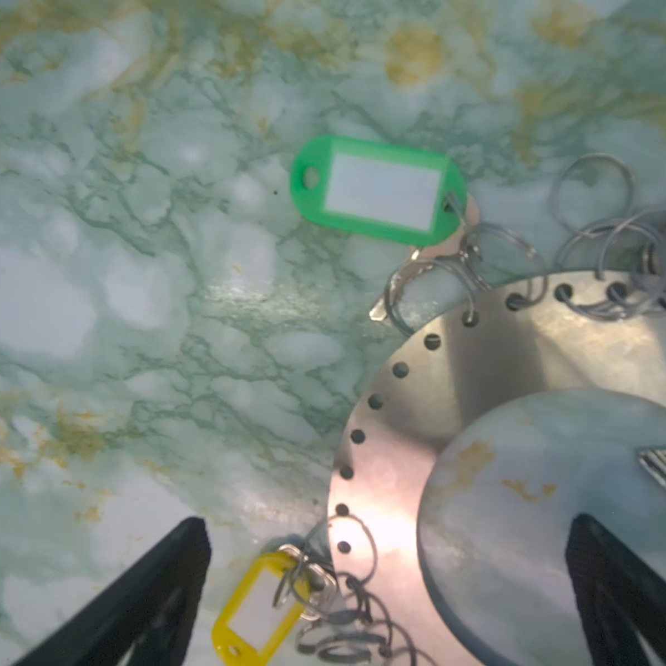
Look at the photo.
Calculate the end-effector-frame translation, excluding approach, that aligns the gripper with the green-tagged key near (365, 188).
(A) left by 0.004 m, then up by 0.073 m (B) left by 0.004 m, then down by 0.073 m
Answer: A
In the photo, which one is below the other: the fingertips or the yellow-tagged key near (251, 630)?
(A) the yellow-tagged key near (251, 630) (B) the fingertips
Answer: A
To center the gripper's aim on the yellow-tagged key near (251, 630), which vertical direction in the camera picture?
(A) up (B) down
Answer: B
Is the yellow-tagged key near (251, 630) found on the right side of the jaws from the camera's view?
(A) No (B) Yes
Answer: A
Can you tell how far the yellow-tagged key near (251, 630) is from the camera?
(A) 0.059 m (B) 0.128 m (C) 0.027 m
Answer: B
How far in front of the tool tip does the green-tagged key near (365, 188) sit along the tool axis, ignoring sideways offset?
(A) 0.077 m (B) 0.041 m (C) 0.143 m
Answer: B
